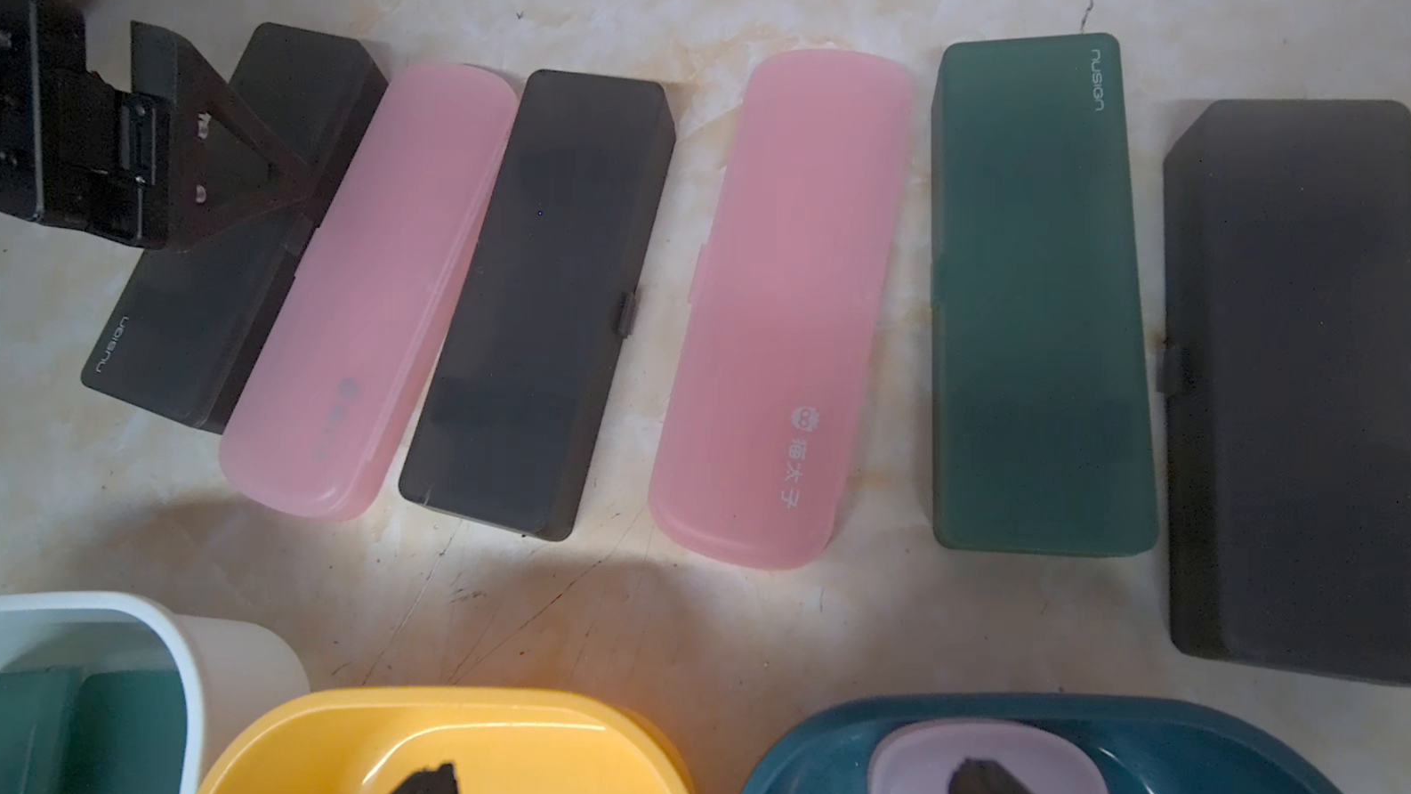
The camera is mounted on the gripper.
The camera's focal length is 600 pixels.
Input: Width of the pink case seen at [759, 430] greater than 10 cm?
a) Yes
b) No
Output: b
Input: What distance separates the black case seen at [1305, 445] from the pink case seen at [759, 430]?
a) 5.0 cm
b) 12.1 cm
c) 7.8 cm
d) 18.8 cm
Output: d
Input: How far away does the pink case seen at [759, 430] sit from the point where this was shot?
a) 72.6 cm
b) 35.1 cm
c) 50.5 cm
d) 24.4 cm
Output: d
Input: Need the pink case seen at [759, 430]'s length.
a) 22.5 cm
b) 12.6 cm
c) 71.3 cm
d) 40.1 cm
Output: a
Input: Could you tell me how long the dark green case seen at [1044, 441] is in the real world?
a) 37.4 cm
b) 68.5 cm
c) 125.4 cm
d) 20.4 cm
Output: d
